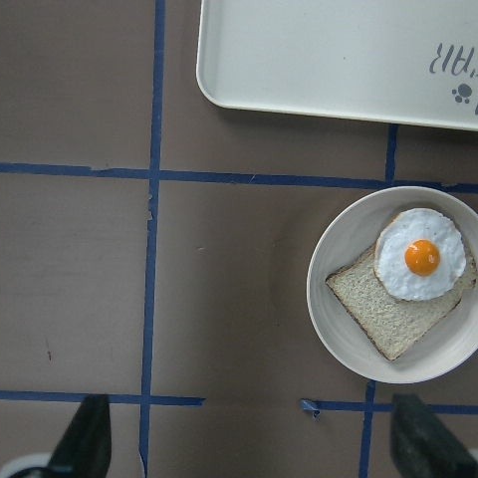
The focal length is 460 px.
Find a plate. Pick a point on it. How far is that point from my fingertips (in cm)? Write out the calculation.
Where the fingertips would meet: pixel (246, 406), depth: about 16.0 cm
Plate: pixel (459, 334), depth: about 47.9 cm
Forward = object depth - fingertip depth = 47.9 - 16.0 = 31.9 cm
Right of the fingertips: about 24.5 cm
Down from the fingertips: about 4.2 cm
Distance = sqrt(forward^2 + right^2 + down^2) = sqrt(31.9^2 + 24.5^2 + 4.2^2) = 40.4 cm
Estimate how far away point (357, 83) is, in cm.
46.5
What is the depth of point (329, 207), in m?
0.479
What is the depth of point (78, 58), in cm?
46.1
